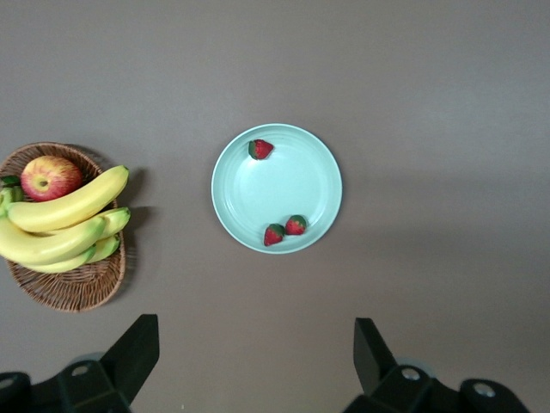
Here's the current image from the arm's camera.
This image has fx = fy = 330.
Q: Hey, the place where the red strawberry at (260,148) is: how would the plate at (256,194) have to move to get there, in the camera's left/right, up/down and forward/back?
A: 0.009m to the right, then 0.066m up, then 0.038m back
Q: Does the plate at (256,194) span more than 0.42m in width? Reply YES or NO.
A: NO
